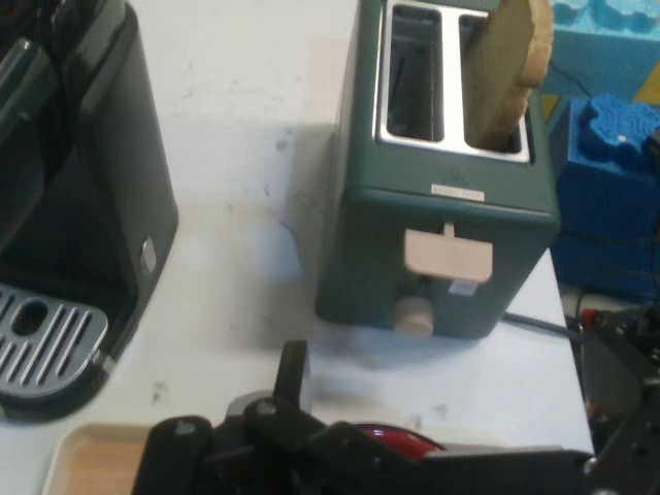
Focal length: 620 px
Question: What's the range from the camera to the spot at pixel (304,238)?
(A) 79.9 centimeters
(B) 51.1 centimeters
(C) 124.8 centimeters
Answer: B

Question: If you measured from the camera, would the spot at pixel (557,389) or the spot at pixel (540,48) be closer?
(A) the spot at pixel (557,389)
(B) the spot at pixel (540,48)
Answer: B

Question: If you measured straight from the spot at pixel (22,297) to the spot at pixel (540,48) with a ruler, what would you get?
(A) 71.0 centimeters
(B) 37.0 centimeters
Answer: B

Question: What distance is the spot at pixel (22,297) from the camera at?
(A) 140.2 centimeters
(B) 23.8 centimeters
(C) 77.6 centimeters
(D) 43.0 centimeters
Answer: D

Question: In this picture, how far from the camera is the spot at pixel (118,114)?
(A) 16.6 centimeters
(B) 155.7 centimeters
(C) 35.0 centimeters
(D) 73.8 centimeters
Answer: C

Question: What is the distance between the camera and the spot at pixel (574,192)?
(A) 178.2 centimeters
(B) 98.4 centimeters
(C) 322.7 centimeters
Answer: B

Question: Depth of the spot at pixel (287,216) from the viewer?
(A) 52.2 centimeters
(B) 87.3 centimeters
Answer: A

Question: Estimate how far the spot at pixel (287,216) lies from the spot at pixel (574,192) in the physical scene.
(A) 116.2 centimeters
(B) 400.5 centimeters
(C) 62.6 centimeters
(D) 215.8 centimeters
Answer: C

